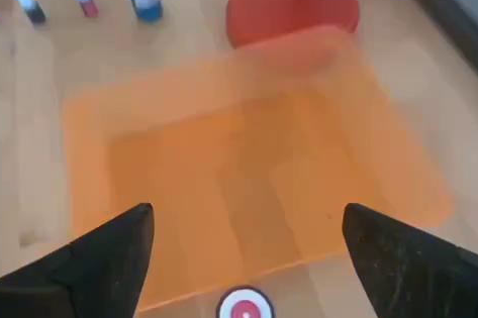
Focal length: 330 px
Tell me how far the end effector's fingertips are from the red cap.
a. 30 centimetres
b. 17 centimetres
b.

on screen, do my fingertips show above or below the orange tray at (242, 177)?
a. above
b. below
b.

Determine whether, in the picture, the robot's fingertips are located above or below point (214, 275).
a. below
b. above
b.

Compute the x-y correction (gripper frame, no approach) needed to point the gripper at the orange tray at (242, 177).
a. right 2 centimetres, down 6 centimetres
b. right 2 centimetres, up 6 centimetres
a.

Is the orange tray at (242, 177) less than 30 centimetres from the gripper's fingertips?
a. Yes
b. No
a.

